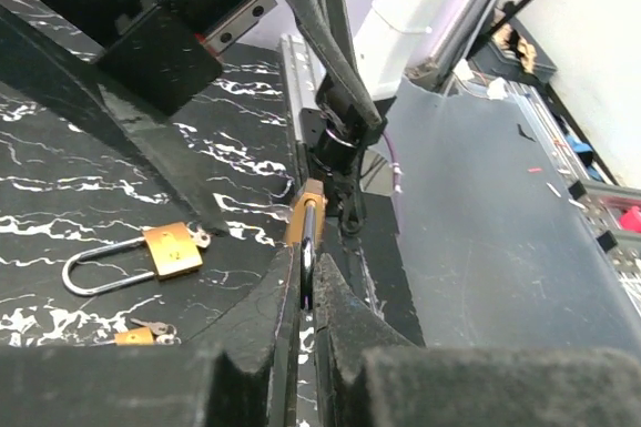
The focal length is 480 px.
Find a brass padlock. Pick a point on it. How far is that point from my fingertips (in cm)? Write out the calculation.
Where the fingertips would meet: pixel (305, 259), depth ≈ 14.9 cm
Brass padlock: pixel (175, 242), depth ≈ 49.3 cm
Ahead = object depth - fingertip depth = 49.3 - 14.9 = 34.4 cm
Right of the fingertips ≈ -13.8 cm
Down from the fingertips ≈ 2.4 cm
Total distance = √(ahead² + right² + down²) = √(34.4² + (-13.8)² + 2.4²) = 37.1 cm
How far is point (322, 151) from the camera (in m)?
0.625
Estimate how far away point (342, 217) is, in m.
0.604
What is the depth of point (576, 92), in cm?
262.4
